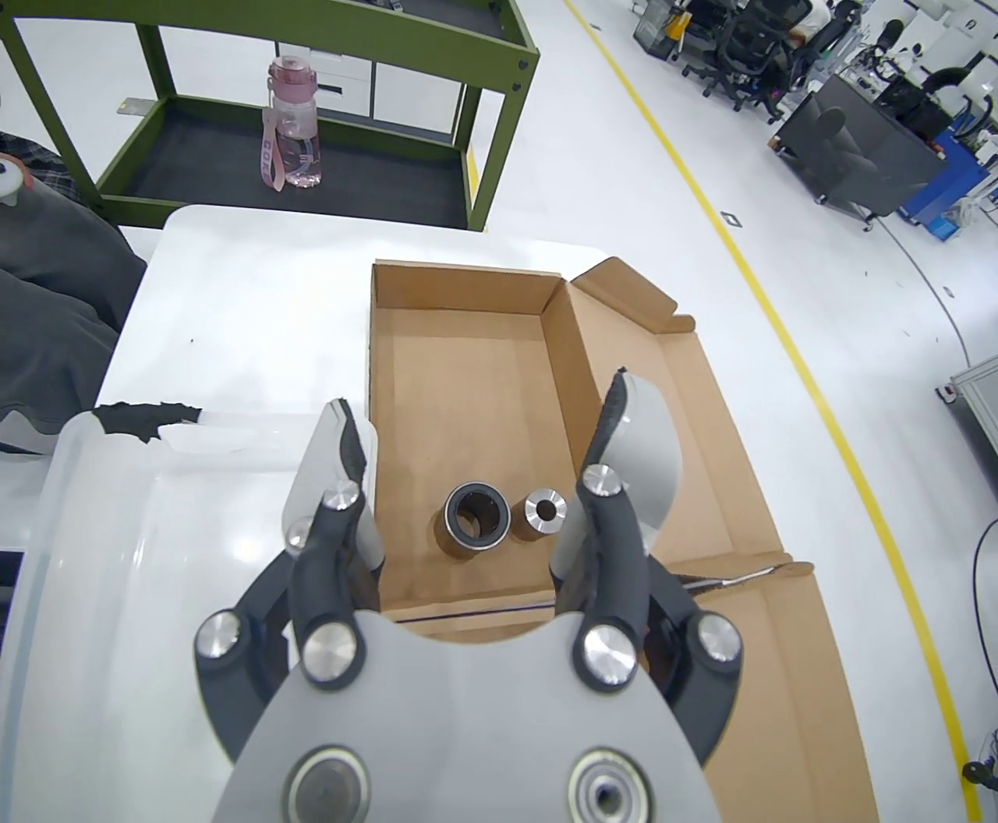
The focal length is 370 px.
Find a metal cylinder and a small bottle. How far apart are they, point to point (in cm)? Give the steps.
Metal cylinder: at (539, 515), depth ≈ 33.1 cm
Small bottle: at (292, 78), depth ≈ 59.8 cm
Gap in the image plane ≈ 74.7 cm
Depth gap = 59.8 - 33.1 = 26.7 cm
Straight-line distance = √(gap in the image plane² + depth gap²) = √(74.7² + 26.7²) = 79.3 cm
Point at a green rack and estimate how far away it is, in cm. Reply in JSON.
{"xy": [379, 172], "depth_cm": 82.3}
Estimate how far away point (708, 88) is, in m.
3.134
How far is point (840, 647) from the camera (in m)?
1.015
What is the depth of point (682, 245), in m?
1.772
